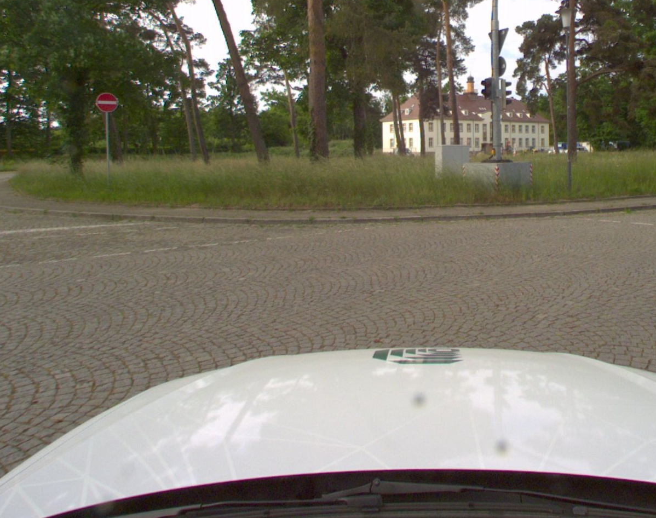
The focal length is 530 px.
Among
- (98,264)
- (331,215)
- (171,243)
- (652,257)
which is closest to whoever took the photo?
(652,257)

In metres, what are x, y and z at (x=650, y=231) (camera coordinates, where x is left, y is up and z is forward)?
(-5.89, 0.43, 9.01)

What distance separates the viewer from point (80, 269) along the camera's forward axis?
313 inches

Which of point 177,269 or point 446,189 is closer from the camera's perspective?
point 177,269

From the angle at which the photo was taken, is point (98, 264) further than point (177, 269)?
Yes

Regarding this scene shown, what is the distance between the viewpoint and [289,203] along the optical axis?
46.7ft

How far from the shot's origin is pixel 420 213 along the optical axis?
42.3 ft

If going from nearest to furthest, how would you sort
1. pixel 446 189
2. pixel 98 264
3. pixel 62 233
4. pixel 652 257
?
pixel 652 257 < pixel 98 264 < pixel 62 233 < pixel 446 189

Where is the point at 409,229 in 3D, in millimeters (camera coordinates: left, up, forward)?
(-1659, 565, 10410)

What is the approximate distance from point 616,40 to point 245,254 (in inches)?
860

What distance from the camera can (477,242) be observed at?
343 inches

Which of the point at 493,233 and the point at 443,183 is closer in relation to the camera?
the point at 493,233

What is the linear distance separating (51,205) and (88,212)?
3.45 metres

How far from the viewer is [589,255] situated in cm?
718

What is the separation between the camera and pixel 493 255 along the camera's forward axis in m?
7.52

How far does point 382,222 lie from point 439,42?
44.1 meters

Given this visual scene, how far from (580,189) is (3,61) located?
718 inches

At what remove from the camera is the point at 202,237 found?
1078cm

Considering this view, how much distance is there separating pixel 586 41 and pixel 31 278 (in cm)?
2409

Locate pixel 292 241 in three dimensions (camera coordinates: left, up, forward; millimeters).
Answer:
(554, 347, 9773)

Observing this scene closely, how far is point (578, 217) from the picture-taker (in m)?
11.6

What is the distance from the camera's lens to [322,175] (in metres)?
14.9

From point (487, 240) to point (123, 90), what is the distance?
1918 cm
